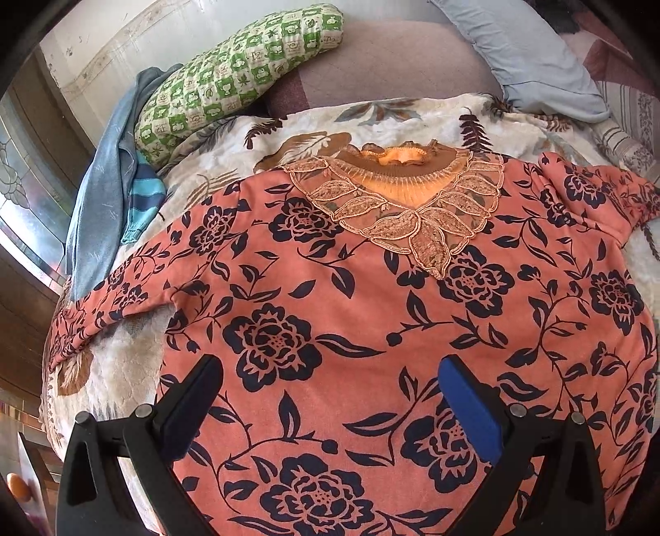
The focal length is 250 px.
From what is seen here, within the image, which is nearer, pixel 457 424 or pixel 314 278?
pixel 457 424

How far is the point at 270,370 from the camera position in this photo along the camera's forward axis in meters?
0.171

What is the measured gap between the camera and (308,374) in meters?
0.164

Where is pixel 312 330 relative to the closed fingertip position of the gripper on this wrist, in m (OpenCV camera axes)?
(-0.013, 0.001, 0.062)

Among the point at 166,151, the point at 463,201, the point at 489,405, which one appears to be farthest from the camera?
the point at 166,151

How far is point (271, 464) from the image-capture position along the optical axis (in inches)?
5.51

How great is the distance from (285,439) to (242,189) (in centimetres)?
28.6

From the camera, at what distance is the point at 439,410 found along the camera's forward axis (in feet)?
0.433

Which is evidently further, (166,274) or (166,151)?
(166,151)

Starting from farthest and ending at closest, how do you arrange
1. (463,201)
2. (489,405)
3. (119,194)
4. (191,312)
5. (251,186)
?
(119,194) > (251,186) > (463,201) > (191,312) > (489,405)

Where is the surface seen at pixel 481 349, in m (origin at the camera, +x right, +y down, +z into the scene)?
(0.108, 0.046, 0.151)

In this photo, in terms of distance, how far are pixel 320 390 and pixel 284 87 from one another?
57.6cm

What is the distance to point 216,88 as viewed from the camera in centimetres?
34.5

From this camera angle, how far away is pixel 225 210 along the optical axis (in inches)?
11.43

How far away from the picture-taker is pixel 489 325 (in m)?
0.165

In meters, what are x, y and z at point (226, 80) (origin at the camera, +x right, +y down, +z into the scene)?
(-0.197, -0.392, 0.339)

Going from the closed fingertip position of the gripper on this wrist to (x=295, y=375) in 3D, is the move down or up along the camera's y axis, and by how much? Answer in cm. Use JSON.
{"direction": "down", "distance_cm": 2.8}

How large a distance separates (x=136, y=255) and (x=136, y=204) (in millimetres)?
160

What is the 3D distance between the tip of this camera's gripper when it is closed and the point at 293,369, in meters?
0.053

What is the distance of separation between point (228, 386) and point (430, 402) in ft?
0.469

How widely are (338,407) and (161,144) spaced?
0.574m

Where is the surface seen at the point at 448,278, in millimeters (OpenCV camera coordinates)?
(101, -5, 199)

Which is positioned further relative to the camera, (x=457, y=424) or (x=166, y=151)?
(x=166, y=151)

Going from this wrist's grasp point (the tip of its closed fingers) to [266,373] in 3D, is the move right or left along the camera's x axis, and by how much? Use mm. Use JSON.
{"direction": "left", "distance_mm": 45}

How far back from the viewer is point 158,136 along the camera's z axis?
0.369 meters

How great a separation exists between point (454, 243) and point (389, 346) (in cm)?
11.8

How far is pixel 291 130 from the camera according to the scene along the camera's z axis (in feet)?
1.358
